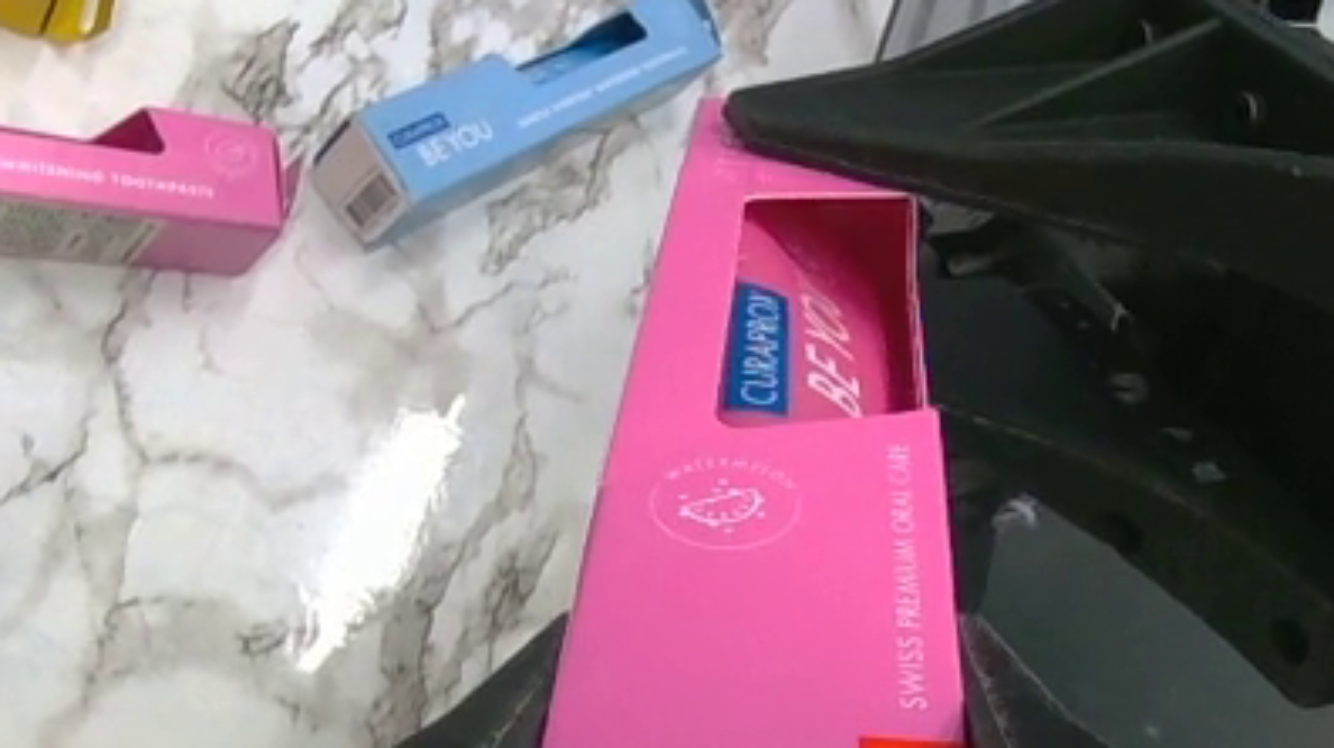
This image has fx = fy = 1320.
A card covers exactly one half of the image, right or left. Which half must it be if the part of the light blue carton @ (432, 146) is showing?
A. right B. left
=> A
Is it true that the part of the light blue carton @ (432, 146) is anywhere but the right half of the image?
A. yes B. no
=> A
